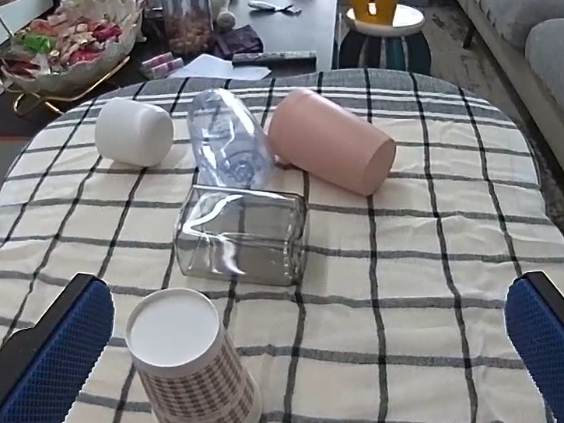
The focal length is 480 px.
Q1. Turn the image a quarter turn anticlockwise: which of the pink cup at 312,134 or the checked paper cup at 200,390 is then nearer the left-hand edge?
A1. The pink cup

Q2. The arm sets a ruler down so it separates the checked paper cup at 200,390 from the pink cup at 312,134. Which side of the ruler is the checked paper cup at 200,390 on in the image, left or right?
A2. Left

Q3. To swap the checked paper cup at 200,390 and the pink cup at 312,134, which way should someone at the camera slide the pink cup at 312,134, left or right?
A3. Left

Q4. Compared with the pink cup at 312,134, does the checked paper cup at 200,390 have more room between it and the photo's top edge?
A4. Yes

Q5. A robot ignoring depth compares the image sizes of the checked paper cup at 200,390 and the pink cup at 312,134. Would it overestimate or underestimate the true size of the pink cup at 312,134 relative to the checked paper cup at 200,390?
A5. Underestimate

